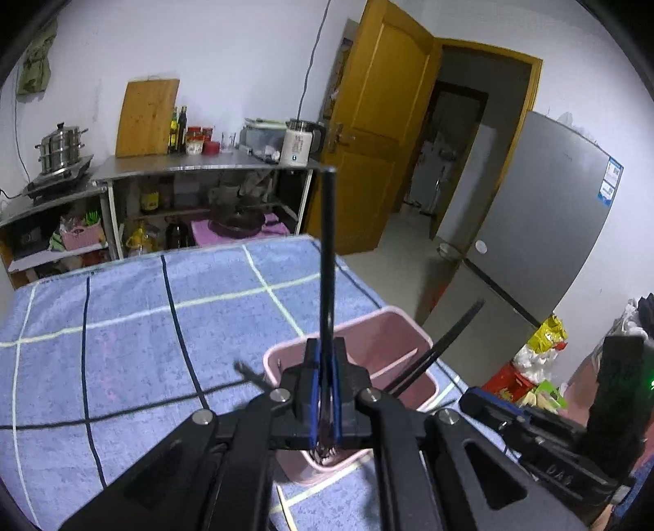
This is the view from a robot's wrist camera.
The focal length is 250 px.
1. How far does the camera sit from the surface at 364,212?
1.83 meters.
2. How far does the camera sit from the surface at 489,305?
0.93 meters.
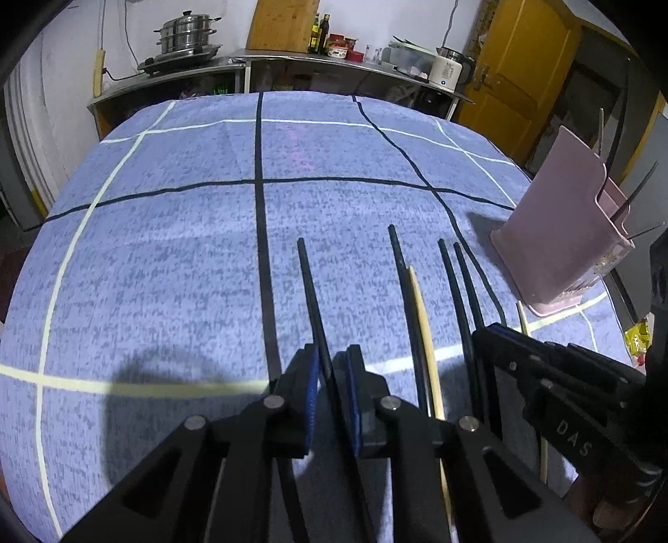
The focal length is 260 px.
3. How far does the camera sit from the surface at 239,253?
0.15 meters.
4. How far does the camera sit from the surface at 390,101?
1.18 meters.
